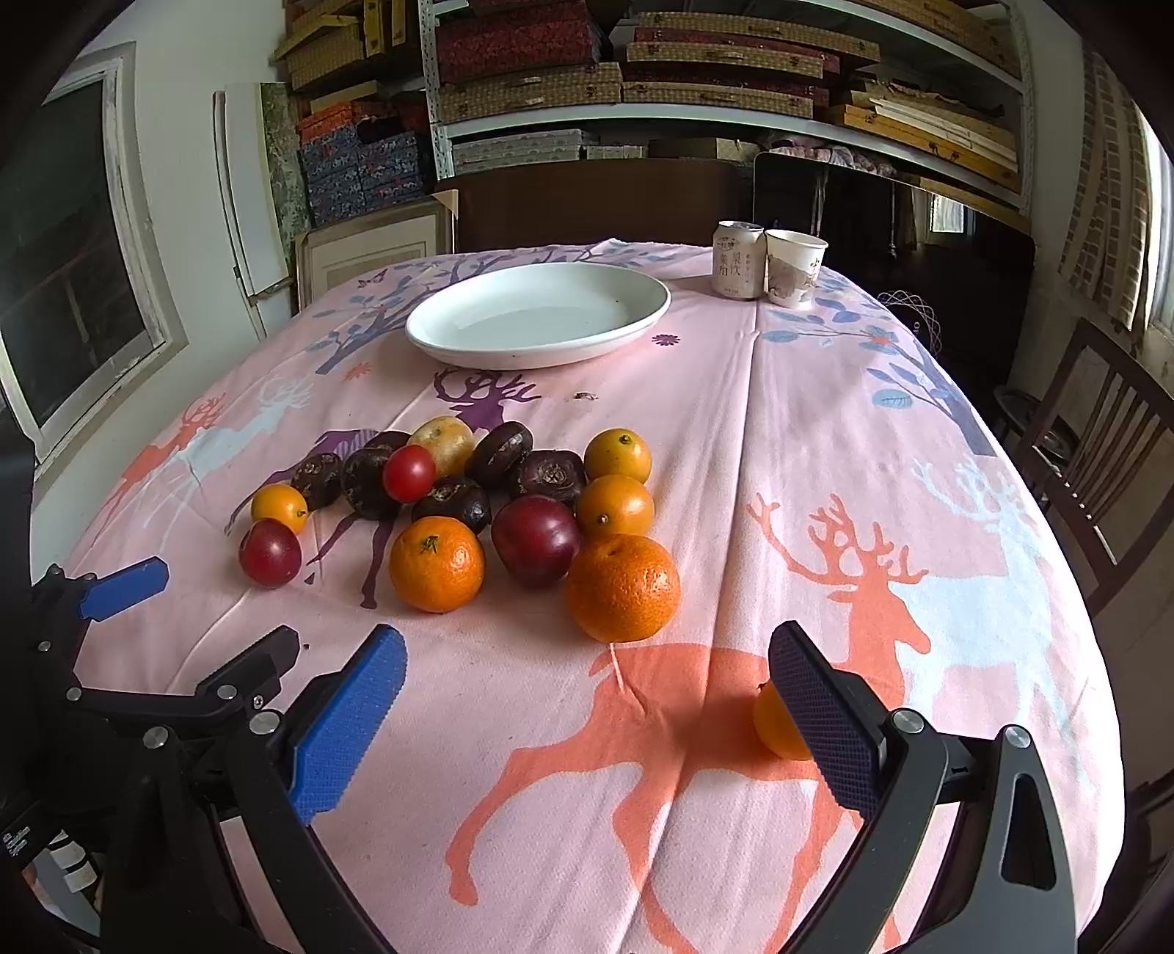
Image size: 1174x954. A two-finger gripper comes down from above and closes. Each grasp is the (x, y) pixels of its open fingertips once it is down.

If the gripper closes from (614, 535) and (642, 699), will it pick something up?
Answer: No

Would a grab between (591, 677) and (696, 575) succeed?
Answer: Yes

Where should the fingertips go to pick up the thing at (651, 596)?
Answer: [[542, 606], [700, 606]]

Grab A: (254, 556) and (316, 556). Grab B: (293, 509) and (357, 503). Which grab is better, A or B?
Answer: A

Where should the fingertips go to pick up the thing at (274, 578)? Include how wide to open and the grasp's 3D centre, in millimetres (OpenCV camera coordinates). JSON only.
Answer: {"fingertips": [[241, 598], [315, 536]], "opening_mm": 60, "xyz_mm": [-179, 38, 213]}

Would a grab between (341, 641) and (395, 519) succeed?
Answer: No

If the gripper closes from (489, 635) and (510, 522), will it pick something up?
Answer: No

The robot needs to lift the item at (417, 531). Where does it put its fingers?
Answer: [[426, 654], [470, 521]]

